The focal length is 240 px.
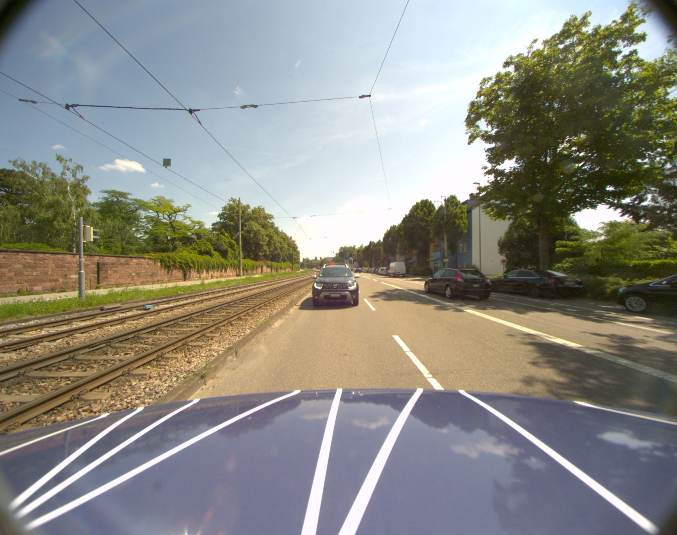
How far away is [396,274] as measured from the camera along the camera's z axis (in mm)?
40948

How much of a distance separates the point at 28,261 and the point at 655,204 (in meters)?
47.7

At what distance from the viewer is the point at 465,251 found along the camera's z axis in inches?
1324

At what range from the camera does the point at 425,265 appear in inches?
1864

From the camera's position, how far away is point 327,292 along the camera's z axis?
8.57 metres

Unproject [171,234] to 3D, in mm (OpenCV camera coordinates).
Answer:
(-28523, -6069, 40198)

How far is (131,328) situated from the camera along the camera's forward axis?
671 centimetres

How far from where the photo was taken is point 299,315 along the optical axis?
8376 mm

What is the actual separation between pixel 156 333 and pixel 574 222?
28.2m

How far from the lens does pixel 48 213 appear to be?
2572 cm

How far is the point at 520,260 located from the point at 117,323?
26.5 meters

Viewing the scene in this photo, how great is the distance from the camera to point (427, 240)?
40196 millimetres

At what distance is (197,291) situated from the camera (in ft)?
47.6

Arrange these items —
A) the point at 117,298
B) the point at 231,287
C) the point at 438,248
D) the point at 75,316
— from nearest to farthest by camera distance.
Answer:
1. the point at 75,316
2. the point at 117,298
3. the point at 231,287
4. the point at 438,248

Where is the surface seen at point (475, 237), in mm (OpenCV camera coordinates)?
(18100, -4324, 31760)

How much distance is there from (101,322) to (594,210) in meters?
24.7

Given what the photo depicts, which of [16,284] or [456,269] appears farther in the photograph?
[456,269]

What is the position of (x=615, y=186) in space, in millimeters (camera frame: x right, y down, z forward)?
(14227, -4335, 12271)

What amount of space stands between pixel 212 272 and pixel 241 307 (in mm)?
19850

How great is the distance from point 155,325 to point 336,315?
553 centimetres

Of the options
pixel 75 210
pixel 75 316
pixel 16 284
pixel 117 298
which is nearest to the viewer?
pixel 75 316

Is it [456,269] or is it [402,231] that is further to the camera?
[402,231]

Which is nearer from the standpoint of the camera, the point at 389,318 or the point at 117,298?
the point at 389,318
